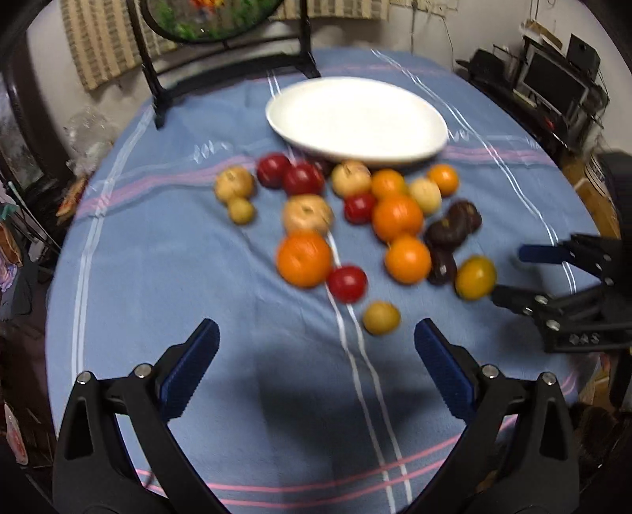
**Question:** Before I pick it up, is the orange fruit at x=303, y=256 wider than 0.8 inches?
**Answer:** yes

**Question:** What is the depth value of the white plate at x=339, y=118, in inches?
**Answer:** Looking through the camera, the white plate at x=339, y=118 is about 13 inches away.

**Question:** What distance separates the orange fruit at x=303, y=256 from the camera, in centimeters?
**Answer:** Measured from the camera, the orange fruit at x=303, y=256 is 18 centimeters away.

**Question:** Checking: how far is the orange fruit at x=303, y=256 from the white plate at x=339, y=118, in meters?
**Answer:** From the orange fruit at x=303, y=256 to the white plate at x=339, y=118 it is 0.25 meters.

